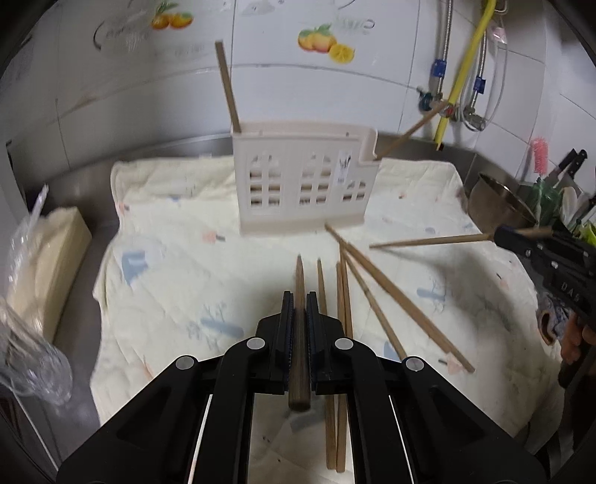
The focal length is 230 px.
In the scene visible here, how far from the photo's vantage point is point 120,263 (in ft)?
0.758

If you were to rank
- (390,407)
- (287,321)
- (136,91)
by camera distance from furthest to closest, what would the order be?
1. (136,91)
2. (287,321)
3. (390,407)

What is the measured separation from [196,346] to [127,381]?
0.088m

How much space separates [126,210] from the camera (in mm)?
291

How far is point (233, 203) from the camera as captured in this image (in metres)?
0.350

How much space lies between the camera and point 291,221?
1.016 feet

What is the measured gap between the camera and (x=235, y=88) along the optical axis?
11.17 inches

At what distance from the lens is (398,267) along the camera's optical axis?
29.0 centimetres

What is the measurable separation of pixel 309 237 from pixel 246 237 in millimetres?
87

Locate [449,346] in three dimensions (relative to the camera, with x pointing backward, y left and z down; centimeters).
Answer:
(-20.1, -17.0, 12.1)

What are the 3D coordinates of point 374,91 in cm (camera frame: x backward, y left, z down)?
(-34.1, -13.5, -27.3)

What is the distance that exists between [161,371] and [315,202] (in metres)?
0.268

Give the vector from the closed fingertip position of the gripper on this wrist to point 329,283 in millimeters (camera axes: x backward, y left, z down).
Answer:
(-135, -35, 15)

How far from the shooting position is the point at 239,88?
28.6 centimetres

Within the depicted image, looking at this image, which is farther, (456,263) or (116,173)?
(456,263)

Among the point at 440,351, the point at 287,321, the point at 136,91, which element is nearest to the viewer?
the point at 287,321

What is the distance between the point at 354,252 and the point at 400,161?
0.855 feet

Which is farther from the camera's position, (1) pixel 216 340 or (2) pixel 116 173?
(2) pixel 116 173

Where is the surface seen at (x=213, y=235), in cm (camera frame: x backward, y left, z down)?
(-30.3, 12.1, -0.7)

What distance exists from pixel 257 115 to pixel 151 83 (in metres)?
0.186

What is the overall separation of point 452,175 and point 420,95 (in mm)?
230

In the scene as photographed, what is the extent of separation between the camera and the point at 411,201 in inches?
16.75

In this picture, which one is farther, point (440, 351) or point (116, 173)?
point (116, 173)

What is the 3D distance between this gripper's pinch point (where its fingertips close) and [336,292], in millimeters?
133

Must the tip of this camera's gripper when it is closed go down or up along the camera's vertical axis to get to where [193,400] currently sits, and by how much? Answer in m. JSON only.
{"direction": "down", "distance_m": 0.017}

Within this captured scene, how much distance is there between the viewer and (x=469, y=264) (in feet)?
0.998

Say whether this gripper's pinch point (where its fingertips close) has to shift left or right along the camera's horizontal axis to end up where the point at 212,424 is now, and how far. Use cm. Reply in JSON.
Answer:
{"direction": "left", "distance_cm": 2.2}
